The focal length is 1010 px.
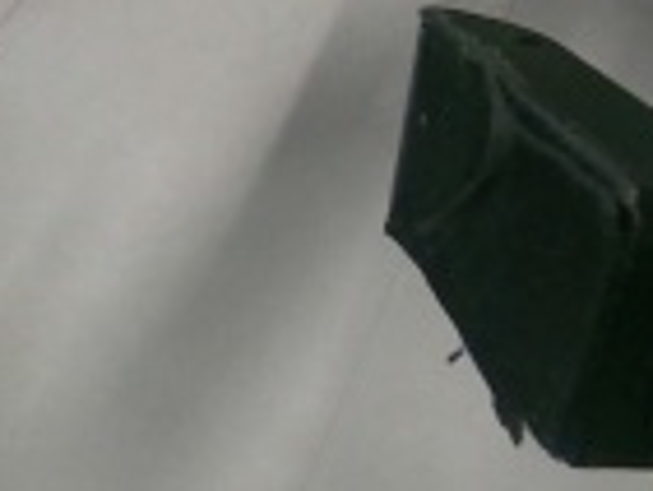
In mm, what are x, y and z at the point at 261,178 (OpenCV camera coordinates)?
(-13, -13, 200)

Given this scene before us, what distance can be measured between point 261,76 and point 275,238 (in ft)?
0.122

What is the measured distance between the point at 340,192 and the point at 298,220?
0.038ft

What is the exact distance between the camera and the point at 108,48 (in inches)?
7.85

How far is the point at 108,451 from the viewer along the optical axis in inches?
6.53

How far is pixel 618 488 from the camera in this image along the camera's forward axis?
0.202m

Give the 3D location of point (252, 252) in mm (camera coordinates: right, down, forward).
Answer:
(-14, 1, 192)

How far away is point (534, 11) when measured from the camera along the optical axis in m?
0.250

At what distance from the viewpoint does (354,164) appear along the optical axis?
0.210 m

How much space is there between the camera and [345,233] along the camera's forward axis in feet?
0.663

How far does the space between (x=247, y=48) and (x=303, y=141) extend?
0.024 metres

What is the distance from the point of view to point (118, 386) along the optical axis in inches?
6.73

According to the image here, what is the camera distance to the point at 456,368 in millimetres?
199

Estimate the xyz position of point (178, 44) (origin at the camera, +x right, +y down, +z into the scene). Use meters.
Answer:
(-0.030, -0.042, 0.206)

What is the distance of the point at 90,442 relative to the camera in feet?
0.542
